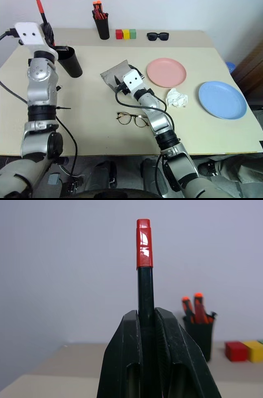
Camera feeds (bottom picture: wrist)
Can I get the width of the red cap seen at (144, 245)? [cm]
1.0 cm

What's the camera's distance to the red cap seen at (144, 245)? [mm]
108 mm

